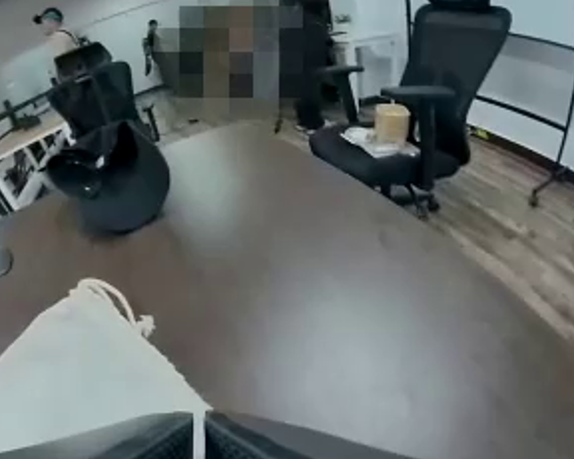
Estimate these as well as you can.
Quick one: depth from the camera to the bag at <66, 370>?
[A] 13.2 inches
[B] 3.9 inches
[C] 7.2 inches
C
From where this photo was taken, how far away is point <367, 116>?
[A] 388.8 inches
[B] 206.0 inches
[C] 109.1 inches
C
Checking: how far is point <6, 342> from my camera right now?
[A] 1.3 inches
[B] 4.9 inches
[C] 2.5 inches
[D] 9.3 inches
D
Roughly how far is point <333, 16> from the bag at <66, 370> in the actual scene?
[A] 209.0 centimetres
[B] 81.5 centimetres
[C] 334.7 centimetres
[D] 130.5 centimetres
C
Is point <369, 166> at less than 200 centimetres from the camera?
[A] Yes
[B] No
A
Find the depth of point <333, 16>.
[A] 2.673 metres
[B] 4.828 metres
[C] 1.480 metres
A
